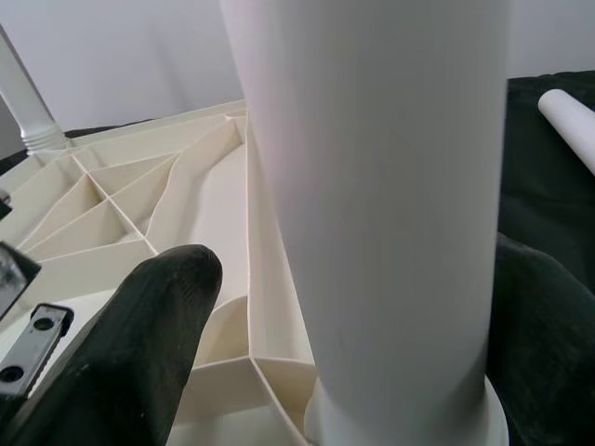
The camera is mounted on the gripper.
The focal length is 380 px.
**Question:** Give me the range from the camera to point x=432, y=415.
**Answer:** About 6.9 centimetres from the camera.

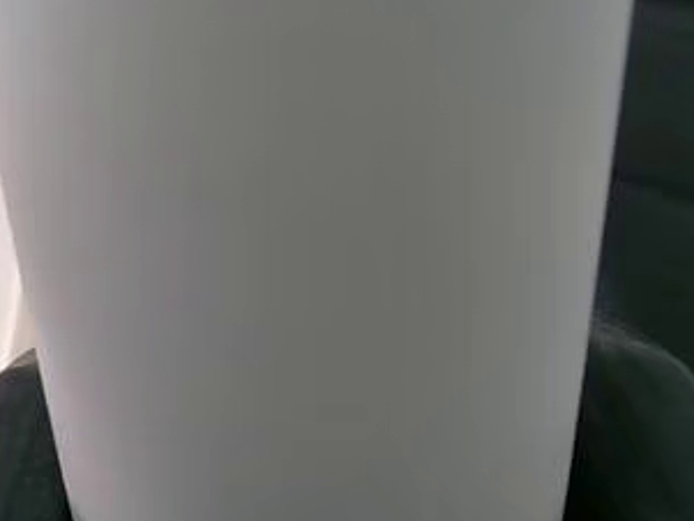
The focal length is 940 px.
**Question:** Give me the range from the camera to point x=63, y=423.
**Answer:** About 5.9 centimetres from the camera.

